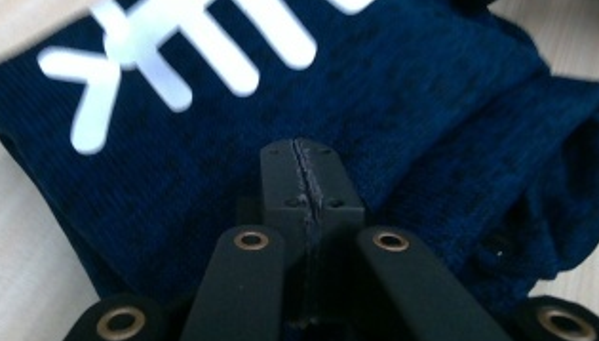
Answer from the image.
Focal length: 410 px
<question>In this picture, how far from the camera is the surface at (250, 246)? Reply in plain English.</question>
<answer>From the lens, the surface at (250, 246) is about 3 in away.</answer>
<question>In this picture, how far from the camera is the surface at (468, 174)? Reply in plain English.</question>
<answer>From the lens, the surface at (468, 174) is about 5 in away.</answer>
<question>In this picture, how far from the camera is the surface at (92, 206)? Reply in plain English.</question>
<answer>From the lens, the surface at (92, 206) is about 4 in away.</answer>
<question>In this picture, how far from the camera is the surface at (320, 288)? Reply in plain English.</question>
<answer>From the lens, the surface at (320, 288) is about 3 in away.</answer>
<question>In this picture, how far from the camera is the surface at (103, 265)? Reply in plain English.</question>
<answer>From the lens, the surface at (103, 265) is about 5 in away.</answer>
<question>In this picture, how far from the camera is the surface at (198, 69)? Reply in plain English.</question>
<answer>From the lens, the surface at (198, 69) is about 6 in away.</answer>
